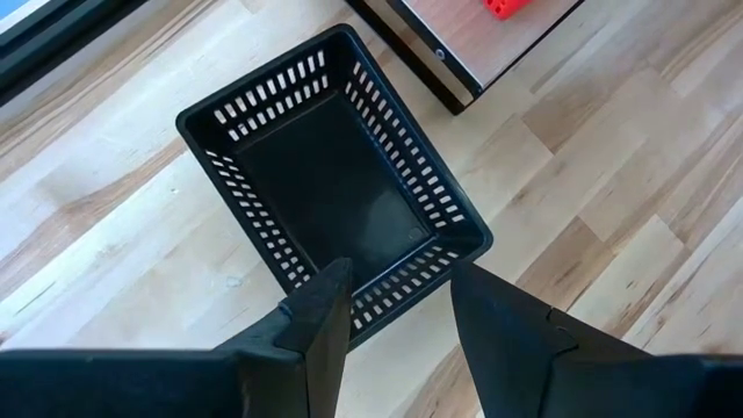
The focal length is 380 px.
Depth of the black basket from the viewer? Maybe 258 millimetres.
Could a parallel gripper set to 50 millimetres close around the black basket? No.
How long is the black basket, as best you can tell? Estimated 156 millimetres.
